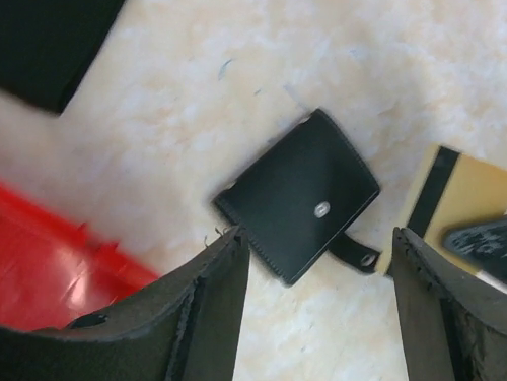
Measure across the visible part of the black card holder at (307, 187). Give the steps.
True size ≈ 10.7 cm
Opposite edges: (265, 153), (370, 272)
Apparent size = sqrt((370 - 265)^2 + (272 - 153)^2) = 159 px
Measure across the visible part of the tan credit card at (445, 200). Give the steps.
True size ≈ 4.6 cm
Opposite edges: (412, 184), (486, 220)
Apparent size = sqrt((486 - 412)^2 + (220 - 184)^2) = 82 px
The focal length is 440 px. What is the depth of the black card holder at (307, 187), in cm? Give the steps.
Distance = focal length * true size / apparent size = 440 * 10.7 / 159 = 29.6 cm
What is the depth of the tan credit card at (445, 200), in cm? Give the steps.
Distance = focal length * true size / apparent size = 440 * 4.6 / 82 = 24.7 cm
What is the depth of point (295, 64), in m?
0.328
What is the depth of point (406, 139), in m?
0.368
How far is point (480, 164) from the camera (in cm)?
24.6
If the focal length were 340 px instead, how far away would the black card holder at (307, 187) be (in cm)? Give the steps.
Distance = focal length * true size / apparent size = 340 * 10.7 / 159 = 22.9 cm
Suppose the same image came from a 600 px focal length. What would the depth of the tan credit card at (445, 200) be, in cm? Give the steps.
Distance = focal length * true size / apparent size = 600 * 4.6 / 82 = 33.7 cm
